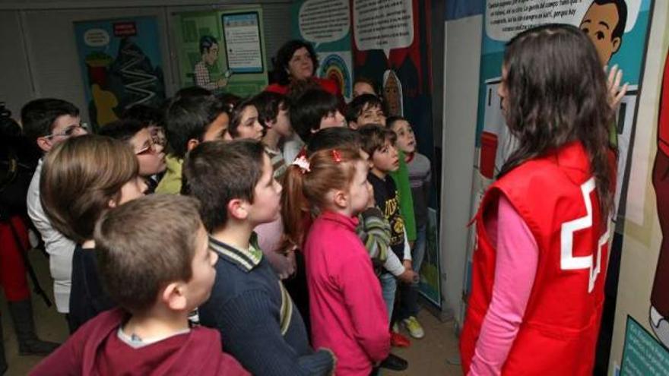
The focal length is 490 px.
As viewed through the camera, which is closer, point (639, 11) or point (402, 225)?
point (639, 11)

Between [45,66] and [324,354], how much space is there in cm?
494

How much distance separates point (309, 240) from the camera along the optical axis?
5.19 ft

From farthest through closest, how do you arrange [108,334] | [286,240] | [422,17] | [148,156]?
1. [422,17]
2. [148,156]
3. [286,240]
4. [108,334]

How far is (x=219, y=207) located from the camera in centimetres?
121

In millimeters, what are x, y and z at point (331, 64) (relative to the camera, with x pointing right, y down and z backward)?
(-22, -1034, -4117)

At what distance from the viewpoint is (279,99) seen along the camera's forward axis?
8.87 ft

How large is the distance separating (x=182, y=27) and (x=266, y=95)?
276 centimetres

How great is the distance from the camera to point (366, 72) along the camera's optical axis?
3.55 m

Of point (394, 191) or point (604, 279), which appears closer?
point (604, 279)

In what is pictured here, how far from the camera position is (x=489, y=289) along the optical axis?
3.96 ft

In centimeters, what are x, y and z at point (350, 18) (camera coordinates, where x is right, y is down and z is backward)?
(12, -127, -370)

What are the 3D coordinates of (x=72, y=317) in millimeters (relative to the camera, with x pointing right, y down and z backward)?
(-723, 357, -1362)

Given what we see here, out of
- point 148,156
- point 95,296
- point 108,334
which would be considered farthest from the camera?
point 148,156

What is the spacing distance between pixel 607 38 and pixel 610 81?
162mm

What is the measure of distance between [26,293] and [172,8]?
137 inches

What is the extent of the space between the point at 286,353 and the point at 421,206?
5.86 ft

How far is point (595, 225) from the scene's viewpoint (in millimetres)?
1151

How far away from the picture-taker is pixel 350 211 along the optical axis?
63.6 inches

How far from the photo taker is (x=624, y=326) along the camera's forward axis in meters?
1.55

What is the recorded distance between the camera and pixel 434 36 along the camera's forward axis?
2855 mm

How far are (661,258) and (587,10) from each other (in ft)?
2.62

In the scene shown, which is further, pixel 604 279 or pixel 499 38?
pixel 499 38
